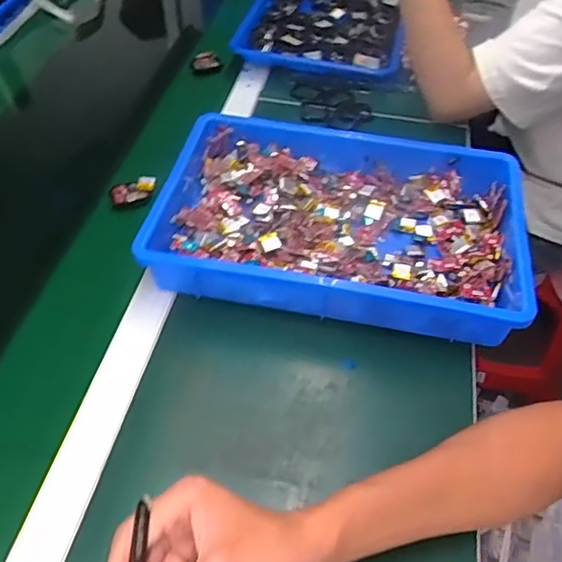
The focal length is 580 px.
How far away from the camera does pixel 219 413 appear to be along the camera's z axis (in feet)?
1.650

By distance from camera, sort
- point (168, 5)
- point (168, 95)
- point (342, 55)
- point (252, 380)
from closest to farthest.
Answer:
point (252, 380) < point (342, 55) < point (168, 95) < point (168, 5)

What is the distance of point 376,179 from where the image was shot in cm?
66.6

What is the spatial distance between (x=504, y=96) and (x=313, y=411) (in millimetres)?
497

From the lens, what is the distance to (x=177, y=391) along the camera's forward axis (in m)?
0.500

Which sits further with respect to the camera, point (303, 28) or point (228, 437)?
point (303, 28)

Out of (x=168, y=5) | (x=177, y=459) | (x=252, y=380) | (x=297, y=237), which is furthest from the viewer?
(x=168, y=5)

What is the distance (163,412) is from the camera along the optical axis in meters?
0.485

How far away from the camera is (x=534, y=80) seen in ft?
2.360

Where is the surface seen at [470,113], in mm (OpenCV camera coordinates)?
(252, -224, 778)

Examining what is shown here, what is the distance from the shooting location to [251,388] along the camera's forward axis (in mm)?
524

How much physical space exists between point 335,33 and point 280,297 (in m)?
0.532

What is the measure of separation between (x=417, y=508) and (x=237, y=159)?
0.428 m

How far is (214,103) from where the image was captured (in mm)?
935

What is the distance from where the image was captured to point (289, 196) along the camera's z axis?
2.176ft

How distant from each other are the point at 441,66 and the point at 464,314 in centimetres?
50.2

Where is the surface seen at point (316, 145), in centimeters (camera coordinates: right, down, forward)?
(4.3, -16.1, 69.3)

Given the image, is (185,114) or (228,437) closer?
(228,437)

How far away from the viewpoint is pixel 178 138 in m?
1.004

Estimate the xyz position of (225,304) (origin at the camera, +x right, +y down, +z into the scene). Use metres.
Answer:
(-0.055, 0.023, 0.579)

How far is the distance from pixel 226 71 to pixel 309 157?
283mm

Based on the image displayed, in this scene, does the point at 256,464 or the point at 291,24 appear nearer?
the point at 256,464
